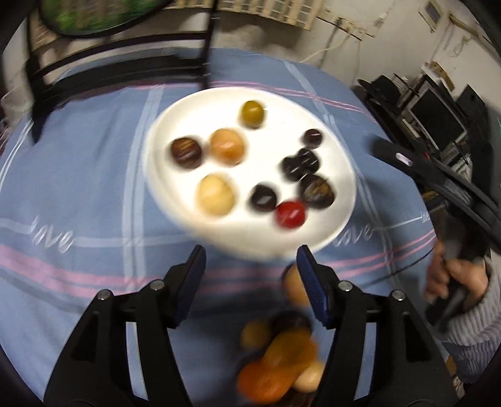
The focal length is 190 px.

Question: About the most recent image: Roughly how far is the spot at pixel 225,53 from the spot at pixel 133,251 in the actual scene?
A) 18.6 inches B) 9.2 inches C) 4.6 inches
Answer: A

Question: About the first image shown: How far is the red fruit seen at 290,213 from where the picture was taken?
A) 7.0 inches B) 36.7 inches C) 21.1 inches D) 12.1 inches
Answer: A

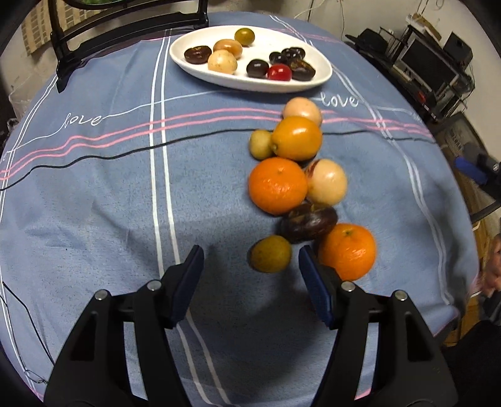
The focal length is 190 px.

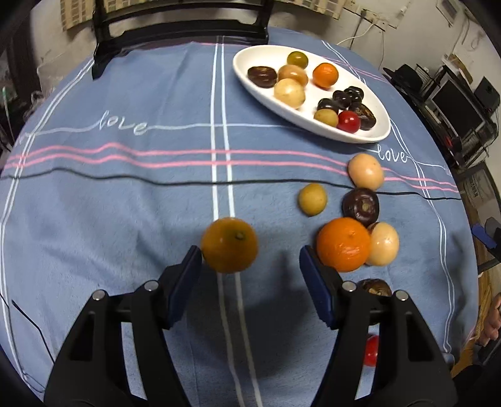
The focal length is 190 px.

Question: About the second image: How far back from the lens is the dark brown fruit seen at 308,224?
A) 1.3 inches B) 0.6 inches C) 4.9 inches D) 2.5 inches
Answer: C

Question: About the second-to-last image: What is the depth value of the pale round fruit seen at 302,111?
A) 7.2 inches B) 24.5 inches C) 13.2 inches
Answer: A

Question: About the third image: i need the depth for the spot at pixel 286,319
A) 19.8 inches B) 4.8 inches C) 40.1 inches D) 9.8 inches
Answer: B

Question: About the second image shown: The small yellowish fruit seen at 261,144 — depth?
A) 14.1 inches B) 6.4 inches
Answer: B

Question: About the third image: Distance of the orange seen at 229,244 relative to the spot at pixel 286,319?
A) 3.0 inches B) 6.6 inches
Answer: A

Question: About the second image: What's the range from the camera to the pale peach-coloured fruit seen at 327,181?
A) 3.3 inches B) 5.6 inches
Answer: B

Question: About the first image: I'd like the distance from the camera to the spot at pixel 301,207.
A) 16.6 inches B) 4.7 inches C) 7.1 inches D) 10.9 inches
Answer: C

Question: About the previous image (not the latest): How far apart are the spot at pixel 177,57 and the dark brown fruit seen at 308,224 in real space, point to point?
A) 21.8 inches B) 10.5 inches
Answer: B

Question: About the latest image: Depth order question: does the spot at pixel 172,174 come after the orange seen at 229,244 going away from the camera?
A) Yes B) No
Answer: A

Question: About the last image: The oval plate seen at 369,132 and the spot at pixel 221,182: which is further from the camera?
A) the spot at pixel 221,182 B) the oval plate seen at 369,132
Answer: B

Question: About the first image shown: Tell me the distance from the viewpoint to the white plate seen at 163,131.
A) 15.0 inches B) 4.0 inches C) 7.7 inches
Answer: C

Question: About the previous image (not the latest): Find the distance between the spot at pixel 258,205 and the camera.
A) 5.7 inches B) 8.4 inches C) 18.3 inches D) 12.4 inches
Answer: A

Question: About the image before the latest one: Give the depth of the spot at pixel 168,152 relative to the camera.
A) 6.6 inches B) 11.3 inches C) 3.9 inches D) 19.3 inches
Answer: A

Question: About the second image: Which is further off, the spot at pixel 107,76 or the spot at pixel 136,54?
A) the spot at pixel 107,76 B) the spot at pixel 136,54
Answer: B

